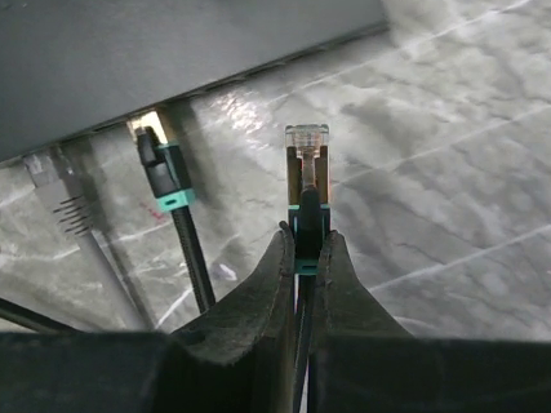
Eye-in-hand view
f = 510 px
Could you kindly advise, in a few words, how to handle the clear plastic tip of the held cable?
Gently, without bending the clip
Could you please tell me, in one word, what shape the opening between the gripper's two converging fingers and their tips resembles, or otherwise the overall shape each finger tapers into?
Triangle
Say the depth of the marbled counter at 525,199. Report lengths in cm. Reply in plain English.
Somewhere near 16 centimeters.
Please give distance of point 140,60 from the marbled counter at 525,199. Report lengths in cm. Reply in plain English.
It's about 13 centimeters.
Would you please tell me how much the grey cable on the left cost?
I'm afraid the photo doesn't show what the grey cable cost, so I can't tell.
